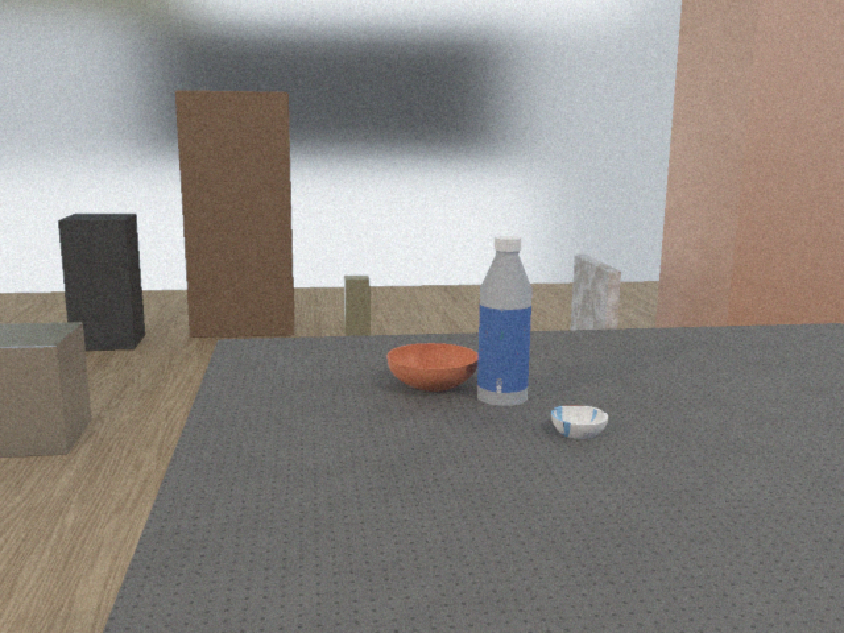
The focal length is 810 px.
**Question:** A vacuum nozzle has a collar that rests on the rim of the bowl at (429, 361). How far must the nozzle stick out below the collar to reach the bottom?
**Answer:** 1.2 inches

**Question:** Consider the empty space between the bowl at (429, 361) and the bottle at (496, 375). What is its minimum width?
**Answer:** 0.2 inches

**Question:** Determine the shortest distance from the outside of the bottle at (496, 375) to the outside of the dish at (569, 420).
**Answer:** 2.6 inches

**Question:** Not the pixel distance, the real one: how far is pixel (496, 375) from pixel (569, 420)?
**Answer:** 3.8 inches

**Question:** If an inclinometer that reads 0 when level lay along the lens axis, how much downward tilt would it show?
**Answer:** 14 deg

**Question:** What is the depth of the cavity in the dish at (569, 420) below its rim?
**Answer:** 0.5 inches

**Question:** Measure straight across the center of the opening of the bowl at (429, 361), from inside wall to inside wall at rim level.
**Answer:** 4.2 inches

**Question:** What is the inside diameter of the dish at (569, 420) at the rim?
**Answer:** 2.0 inches

